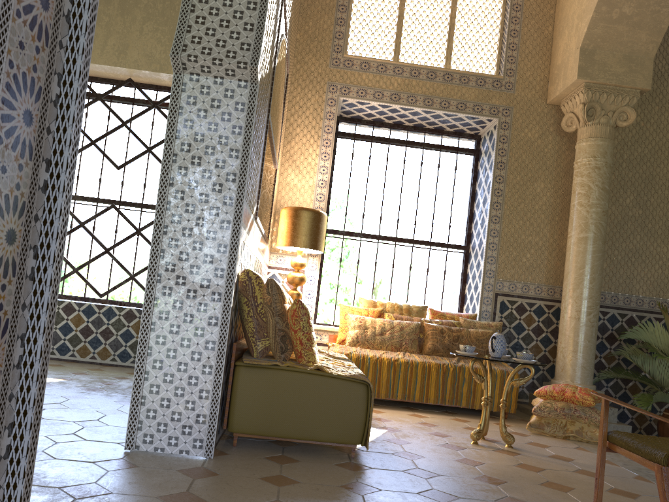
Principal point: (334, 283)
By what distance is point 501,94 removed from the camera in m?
10.1

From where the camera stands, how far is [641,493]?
5132 millimetres

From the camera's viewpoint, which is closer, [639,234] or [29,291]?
[29,291]

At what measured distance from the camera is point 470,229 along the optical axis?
1096 centimetres

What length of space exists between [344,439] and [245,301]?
5.04 ft

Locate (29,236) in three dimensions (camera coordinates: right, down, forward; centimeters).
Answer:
(-63, -10, 120)

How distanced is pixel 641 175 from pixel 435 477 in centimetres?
786

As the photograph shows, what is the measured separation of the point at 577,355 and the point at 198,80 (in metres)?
7.12

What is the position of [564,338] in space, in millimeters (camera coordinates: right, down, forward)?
(3667, 887, 9236)

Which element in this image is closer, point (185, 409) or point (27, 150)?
point (27, 150)

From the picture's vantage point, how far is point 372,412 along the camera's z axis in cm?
510

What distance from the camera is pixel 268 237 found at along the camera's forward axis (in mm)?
8644

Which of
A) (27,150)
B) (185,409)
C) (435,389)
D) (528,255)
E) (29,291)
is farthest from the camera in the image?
(528,255)

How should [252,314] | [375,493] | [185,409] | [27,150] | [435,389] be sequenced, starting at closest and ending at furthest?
[27,150]
[375,493]
[185,409]
[252,314]
[435,389]

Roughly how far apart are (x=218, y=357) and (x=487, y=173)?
725cm

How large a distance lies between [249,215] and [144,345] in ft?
5.54

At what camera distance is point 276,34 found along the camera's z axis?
624cm

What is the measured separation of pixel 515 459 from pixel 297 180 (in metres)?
5.85

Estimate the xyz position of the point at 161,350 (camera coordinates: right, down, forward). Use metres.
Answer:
(-1.40, 0.54, 4.66)

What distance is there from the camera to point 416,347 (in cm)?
906

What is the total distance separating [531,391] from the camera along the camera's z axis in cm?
992

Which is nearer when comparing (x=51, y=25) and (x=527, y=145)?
(x=51, y=25)

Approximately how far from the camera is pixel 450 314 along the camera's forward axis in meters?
9.75
